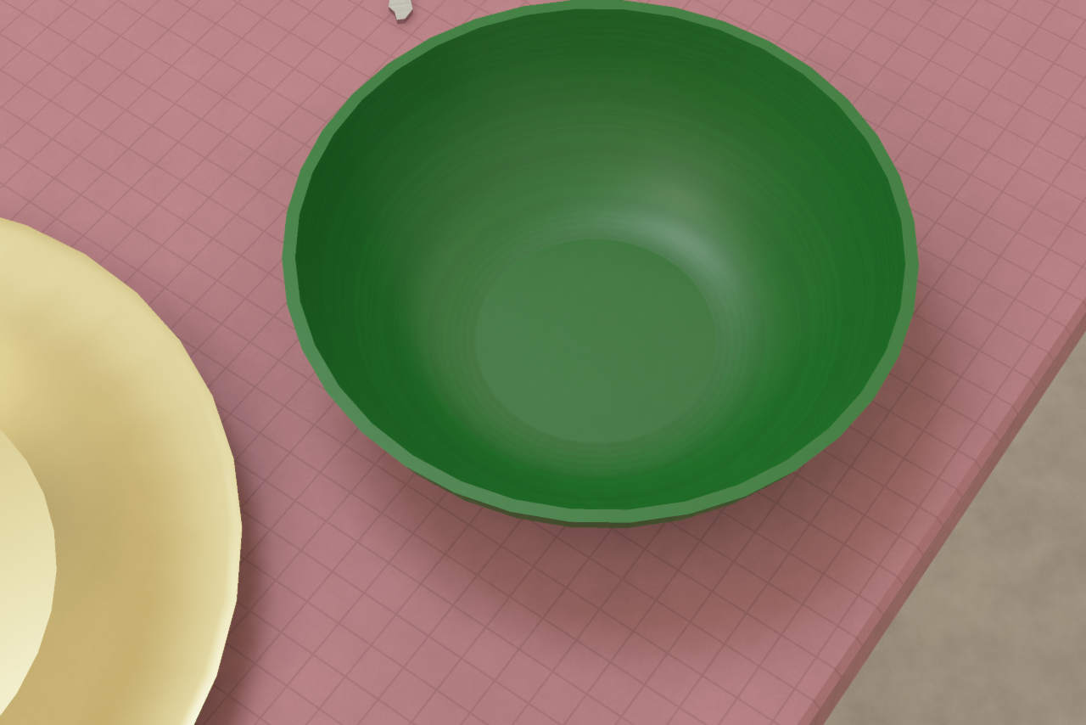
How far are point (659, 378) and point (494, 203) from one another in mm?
63

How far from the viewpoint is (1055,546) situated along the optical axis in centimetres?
144.9

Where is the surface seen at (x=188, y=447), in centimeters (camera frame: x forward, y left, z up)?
(44.6, 8.2, -2.0)

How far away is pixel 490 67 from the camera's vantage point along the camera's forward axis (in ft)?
1.573

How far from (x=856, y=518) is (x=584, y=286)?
8.9cm

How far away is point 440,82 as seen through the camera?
475 mm

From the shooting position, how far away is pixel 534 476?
44.9cm

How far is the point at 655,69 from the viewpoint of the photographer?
0.483 metres

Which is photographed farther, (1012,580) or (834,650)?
(1012,580)

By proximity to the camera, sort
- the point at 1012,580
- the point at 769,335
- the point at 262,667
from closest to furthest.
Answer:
the point at 262,667 → the point at 769,335 → the point at 1012,580

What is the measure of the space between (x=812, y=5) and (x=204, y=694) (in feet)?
0.839

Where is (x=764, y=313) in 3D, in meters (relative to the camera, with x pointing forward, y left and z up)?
(0.474, -0.054, 0.012)

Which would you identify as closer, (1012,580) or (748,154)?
(748,154)

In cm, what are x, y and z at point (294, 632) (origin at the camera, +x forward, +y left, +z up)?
(43.9, 5.6, -6.1)

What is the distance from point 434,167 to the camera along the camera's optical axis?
48.1cm

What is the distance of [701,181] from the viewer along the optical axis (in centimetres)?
48.8

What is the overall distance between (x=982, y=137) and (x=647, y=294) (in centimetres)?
10.4

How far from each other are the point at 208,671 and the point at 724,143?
0.596 feet

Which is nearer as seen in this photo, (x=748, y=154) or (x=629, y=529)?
(x=629, y=529)

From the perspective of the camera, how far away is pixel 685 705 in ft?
1.409

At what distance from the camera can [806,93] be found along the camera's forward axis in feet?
1.527

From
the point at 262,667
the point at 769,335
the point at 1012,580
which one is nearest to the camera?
the point at 262,667

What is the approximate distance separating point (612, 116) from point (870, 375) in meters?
0.109
